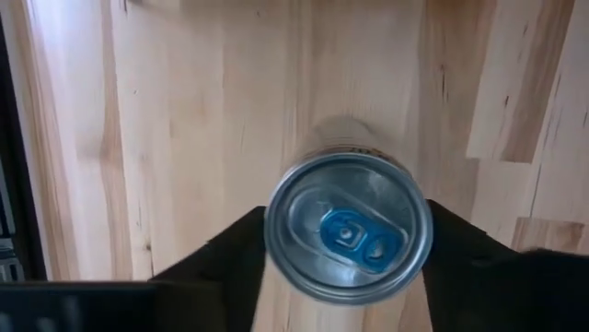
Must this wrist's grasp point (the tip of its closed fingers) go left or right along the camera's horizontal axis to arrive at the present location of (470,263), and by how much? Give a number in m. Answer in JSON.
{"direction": "right", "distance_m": 0.028}

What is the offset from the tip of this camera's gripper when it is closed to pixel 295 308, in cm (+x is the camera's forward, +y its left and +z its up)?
(14.5, 1.0, -10.1)

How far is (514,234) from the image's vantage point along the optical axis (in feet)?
0.701

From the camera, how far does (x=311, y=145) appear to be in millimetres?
219

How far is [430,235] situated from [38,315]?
0.084m

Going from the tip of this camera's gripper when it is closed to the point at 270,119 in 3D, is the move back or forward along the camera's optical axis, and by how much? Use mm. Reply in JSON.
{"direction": "forward", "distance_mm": 110}

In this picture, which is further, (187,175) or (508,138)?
(187,175)

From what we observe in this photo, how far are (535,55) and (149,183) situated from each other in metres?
0.292

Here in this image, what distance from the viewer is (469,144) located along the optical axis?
0.668 ft

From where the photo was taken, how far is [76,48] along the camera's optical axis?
228 millimetres

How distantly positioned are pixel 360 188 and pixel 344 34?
0.145 meters

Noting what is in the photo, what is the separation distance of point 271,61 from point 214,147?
0.254 ft

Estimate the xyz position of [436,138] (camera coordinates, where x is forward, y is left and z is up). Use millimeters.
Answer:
(206, -97, 21)

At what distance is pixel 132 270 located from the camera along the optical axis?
27.1 centimetres

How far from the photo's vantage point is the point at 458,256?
0.069m

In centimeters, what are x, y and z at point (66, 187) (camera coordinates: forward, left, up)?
(26.0, 20.3, -1.7)

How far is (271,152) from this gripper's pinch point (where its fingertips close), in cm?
12.3

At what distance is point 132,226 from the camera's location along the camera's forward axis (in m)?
0.260

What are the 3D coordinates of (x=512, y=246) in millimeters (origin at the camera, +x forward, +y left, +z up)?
(216, -158, -57)

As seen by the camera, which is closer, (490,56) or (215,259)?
(215,259)

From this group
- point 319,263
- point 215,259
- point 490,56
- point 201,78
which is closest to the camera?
point 215,259

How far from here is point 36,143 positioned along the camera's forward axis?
254 mm

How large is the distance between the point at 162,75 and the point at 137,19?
4.2 cm

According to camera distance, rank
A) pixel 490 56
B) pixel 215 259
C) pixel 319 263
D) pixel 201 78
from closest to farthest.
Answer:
pixel 215 259, pixel 319 263, pixel 490 56, pixel 201 78

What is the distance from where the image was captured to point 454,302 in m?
0.071

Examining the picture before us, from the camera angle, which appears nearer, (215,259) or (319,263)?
(215,259)

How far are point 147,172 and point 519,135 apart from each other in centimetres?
27.8
